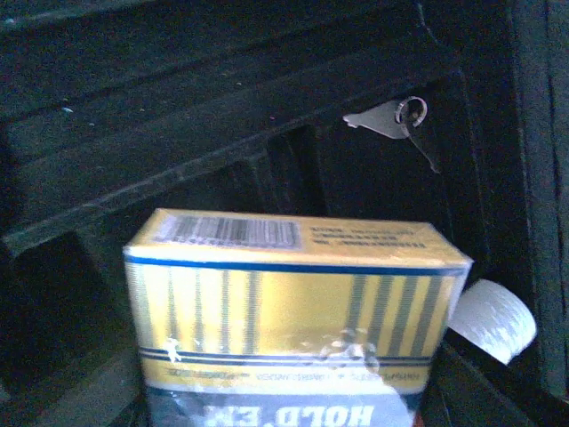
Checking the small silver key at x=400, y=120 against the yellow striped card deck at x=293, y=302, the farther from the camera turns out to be the small silver key.
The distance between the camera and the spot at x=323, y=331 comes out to 6.9 cm.
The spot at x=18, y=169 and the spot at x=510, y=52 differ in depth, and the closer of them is the spot at x=18, y=169.
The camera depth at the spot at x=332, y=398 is 7.4 cm.
